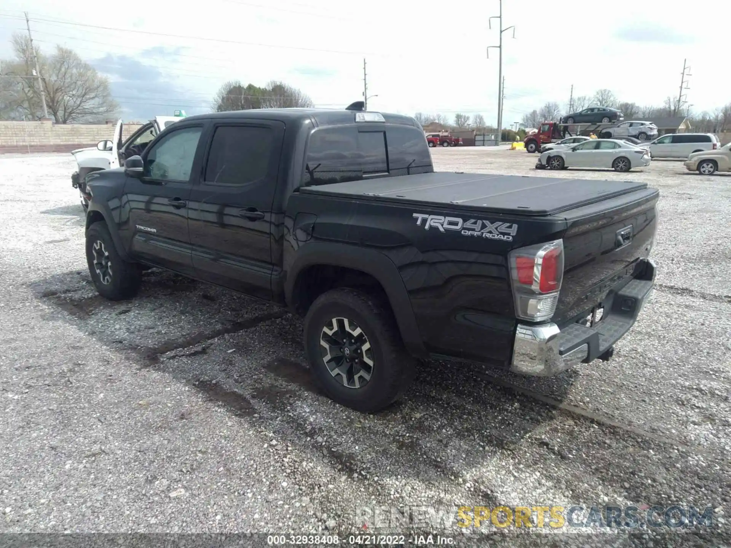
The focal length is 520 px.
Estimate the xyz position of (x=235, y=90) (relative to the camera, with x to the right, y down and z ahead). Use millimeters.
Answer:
(-18320, -25754, 72375)

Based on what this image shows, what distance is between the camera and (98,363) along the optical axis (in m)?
4.30

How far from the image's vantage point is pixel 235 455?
10.1ft

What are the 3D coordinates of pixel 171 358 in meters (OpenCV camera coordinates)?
(-1.65, 0.72, 4.38)

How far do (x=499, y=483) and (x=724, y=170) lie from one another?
22.9 metres

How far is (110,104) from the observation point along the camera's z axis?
7562 centimetres

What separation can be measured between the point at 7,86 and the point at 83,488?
3229 inches

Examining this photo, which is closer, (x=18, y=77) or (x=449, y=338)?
(x=449, y=338)

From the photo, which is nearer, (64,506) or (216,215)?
(64,506)

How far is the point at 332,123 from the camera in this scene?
405cm

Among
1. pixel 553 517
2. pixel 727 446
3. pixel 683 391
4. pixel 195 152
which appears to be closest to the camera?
pixel 553 517

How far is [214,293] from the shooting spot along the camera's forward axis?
241 inches

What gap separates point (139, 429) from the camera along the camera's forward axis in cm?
335

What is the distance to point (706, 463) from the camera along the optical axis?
297cm

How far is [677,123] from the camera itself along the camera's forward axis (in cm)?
6862

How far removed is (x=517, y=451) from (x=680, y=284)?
4.43 meters

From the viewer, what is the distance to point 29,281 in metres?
6.63

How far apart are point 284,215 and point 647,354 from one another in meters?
3.23

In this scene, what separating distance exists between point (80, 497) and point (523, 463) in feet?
8.04

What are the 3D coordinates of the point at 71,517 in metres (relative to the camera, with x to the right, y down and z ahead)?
(-1.48, 1.23, 2.60)

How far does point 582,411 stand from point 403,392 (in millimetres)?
1248

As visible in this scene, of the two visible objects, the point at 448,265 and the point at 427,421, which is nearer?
the point at 448,265

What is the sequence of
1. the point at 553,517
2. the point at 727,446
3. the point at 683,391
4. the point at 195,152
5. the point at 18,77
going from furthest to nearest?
the point at 18,77
the point at 195,152
the point at 683,391
the point at 727,446
the point at 553,517
